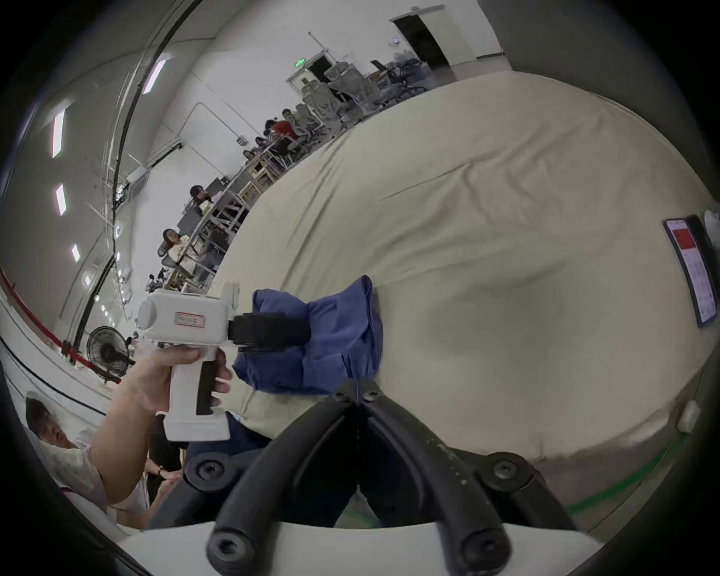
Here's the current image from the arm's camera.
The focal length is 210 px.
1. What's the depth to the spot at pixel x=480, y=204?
~29.3cm
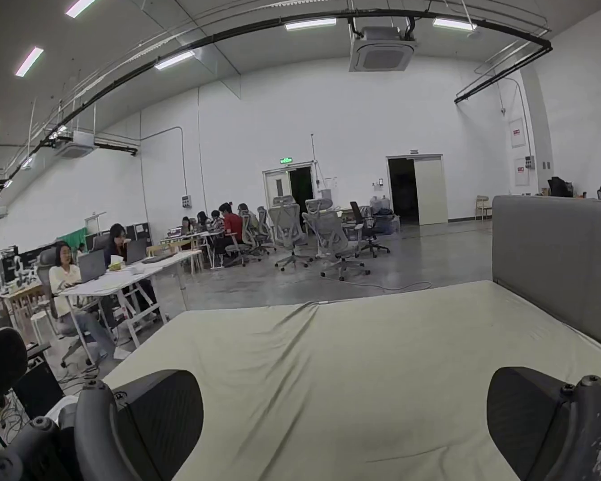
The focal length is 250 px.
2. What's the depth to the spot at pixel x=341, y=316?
~120.3cm
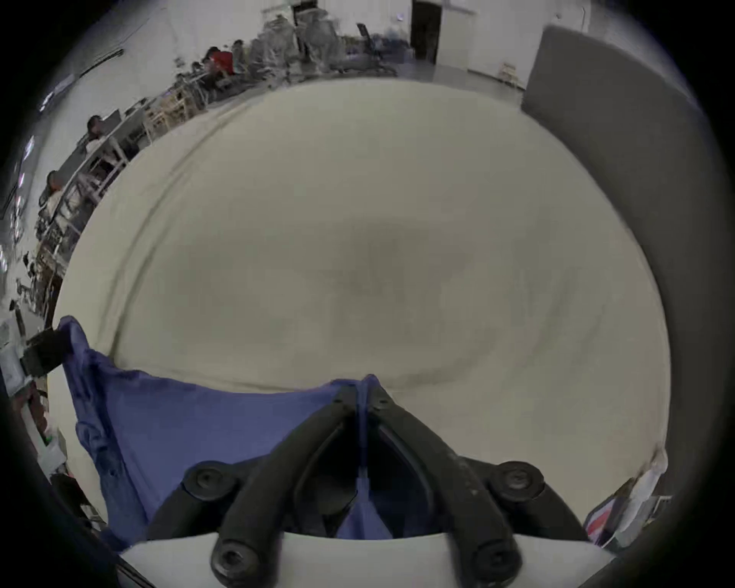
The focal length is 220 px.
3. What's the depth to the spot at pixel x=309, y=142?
~31.8cm
